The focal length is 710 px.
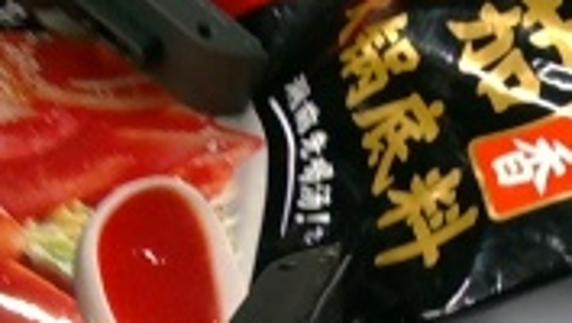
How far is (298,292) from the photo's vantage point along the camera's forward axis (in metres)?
0.085

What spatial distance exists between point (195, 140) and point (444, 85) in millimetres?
49

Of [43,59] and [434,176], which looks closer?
[434,176]

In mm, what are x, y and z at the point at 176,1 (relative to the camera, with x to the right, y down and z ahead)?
(-19, -29, 142)

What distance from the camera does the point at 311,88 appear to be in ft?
0.468

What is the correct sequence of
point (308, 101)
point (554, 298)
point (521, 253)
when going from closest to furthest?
point (521, 253)
point (554, 298)
point (308, 101)

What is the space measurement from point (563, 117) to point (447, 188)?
2.2 centimetres

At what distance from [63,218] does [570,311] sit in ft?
0.305

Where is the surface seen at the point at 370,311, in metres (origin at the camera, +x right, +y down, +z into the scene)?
(0.012, 0.021, 0.099)

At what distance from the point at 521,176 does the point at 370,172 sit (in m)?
0.028

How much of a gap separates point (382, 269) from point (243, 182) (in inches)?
1.48

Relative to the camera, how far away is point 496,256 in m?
0.100

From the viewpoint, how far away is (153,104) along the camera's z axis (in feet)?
0.488

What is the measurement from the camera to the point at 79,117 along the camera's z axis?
0.150 m

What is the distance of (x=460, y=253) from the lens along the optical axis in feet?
0.339

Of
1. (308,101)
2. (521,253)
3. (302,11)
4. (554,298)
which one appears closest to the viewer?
(521,253)

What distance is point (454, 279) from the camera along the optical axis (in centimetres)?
10.2

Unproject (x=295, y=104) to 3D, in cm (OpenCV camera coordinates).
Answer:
(0.2, -1.1, 14.3)

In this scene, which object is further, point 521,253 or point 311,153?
point 311,153

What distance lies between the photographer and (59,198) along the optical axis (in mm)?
140

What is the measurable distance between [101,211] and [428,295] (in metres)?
0.064

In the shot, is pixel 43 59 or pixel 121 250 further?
pixel 43 59

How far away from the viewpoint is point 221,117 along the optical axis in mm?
145
